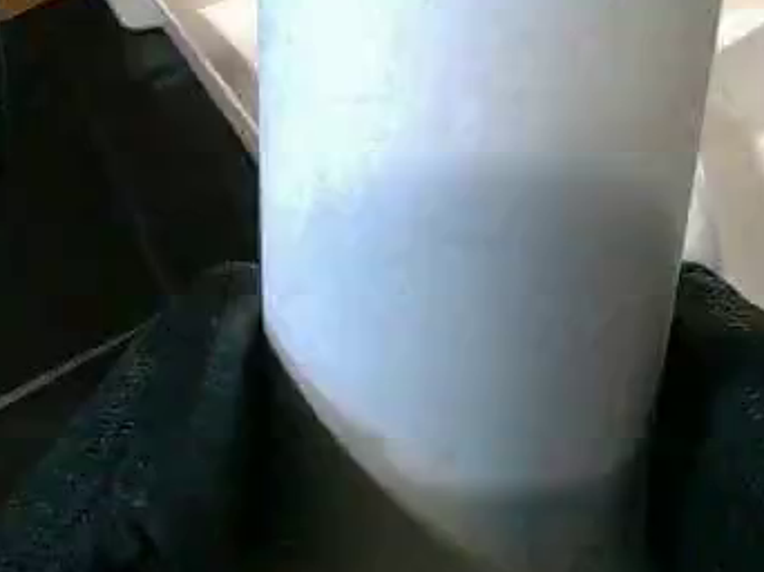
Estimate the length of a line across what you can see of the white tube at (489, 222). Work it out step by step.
True span ≈ 3.7 cm
Opposite edges: (265, 221), (683, 224)
Apparent span = √((683 − 265)² + (224 − 221)²) = 418 px
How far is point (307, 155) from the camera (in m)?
0.073
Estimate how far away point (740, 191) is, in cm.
29.6
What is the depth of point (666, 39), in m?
0.069
